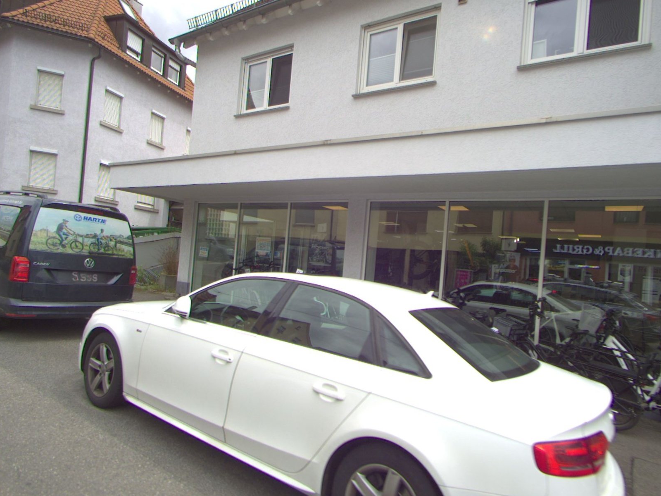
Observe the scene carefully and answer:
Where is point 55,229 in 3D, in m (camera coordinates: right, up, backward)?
(-3.56, 0.23, -5.46)

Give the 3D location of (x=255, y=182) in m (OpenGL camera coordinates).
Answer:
(-1.23, 1.04, -6.80)

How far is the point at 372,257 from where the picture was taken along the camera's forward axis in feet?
24.5

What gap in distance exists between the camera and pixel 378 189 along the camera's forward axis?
660 cm

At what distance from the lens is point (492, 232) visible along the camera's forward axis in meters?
13.0

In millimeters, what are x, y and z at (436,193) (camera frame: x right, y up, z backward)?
(1701, 833, -6450)

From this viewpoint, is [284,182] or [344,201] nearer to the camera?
[284,182]

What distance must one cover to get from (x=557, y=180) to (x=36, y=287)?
6585 millimetres

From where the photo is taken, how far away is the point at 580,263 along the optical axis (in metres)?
19.1

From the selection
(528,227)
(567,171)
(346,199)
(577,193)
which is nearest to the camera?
(567,171)

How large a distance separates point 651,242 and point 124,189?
1222cm

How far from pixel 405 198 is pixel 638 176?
3.26m

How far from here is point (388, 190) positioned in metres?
6.57

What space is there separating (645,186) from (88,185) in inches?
714

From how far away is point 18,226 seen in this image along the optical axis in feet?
17.1

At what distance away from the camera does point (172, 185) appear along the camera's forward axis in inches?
318

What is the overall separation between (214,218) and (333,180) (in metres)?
13.4

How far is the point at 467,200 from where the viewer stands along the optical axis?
6.30 meters

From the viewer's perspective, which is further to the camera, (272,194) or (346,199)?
(272,194)

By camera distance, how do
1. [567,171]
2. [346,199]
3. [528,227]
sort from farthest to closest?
[528,227] → [346,199] → [567,171]

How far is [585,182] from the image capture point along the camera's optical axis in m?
4.91

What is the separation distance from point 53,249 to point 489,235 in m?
12.5

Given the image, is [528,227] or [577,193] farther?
[528,227]
